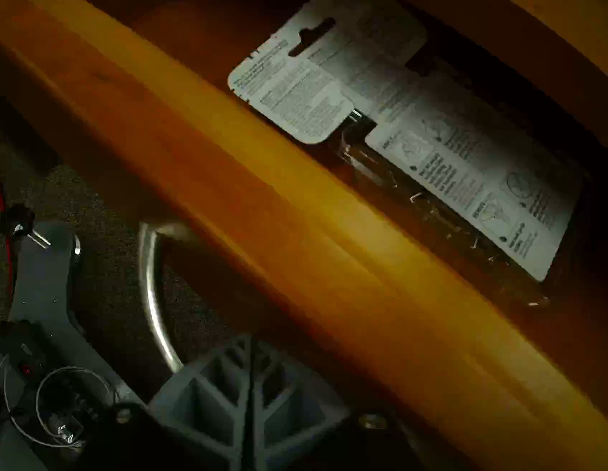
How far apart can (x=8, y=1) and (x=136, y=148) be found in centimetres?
8.7

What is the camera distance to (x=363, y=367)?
6.9 cm

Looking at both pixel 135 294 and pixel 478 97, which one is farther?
pixel 135 294

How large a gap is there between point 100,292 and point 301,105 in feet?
2.022

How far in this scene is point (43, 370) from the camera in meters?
0.417

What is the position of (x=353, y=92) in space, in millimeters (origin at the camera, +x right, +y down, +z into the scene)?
(23, -64, 158)

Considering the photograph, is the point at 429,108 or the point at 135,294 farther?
the point at 135,294

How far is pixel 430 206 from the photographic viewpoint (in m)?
0.151

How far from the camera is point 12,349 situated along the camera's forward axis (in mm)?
421

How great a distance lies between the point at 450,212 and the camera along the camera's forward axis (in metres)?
0.147

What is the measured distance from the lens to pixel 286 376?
8.7 cm

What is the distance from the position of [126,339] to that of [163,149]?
0.616 meters

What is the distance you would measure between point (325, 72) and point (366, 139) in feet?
0.123

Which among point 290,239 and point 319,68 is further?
point 319,68

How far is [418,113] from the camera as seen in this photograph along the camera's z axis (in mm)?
160

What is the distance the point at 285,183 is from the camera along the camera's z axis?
7.9 cm

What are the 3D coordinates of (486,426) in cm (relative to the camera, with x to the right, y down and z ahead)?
(3.7, 3.7, 6.5)

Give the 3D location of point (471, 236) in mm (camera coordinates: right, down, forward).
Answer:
(69, 0, 147)

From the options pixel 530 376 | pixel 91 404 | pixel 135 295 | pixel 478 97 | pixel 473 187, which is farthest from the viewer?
pixel 135 295

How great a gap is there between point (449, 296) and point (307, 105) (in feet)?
0.356

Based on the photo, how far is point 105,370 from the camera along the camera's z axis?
474mm

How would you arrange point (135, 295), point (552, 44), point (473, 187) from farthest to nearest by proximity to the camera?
point (135, 295) → point (473, 187) → point (552, 44)

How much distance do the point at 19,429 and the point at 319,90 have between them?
0.558 meters
